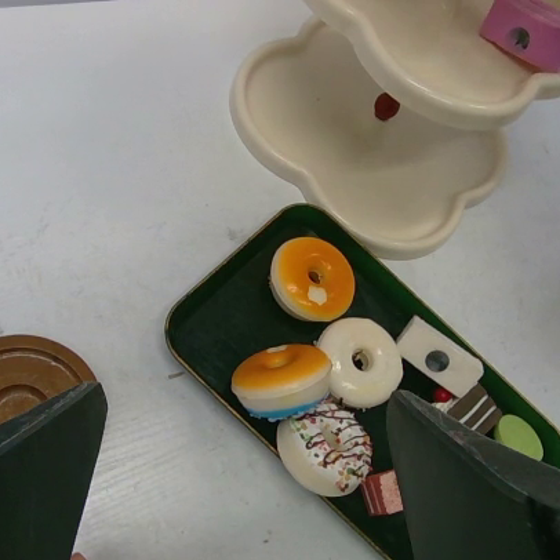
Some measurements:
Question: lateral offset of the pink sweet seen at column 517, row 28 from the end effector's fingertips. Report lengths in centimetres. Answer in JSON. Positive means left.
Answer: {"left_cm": -18.6}

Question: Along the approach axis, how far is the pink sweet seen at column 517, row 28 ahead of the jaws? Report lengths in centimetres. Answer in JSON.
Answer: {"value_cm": 34.3}

